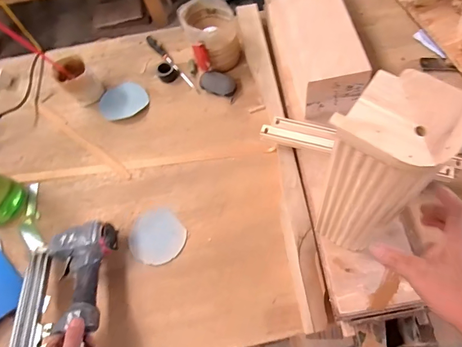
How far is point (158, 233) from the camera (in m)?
0.695
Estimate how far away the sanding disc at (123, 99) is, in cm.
82.6
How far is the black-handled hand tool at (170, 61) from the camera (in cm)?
88.2
